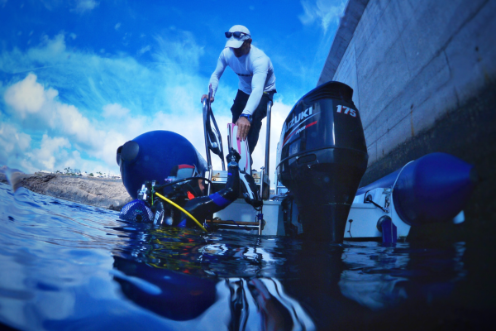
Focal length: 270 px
The physical width of the outboard motor near <322, 158> comes out to 0.54 m.
The z-distance from the camera to the outboard motor near <322, 158> is 1.56 m.
The scuba diver near <188, 196> has a width of 0.54 m.
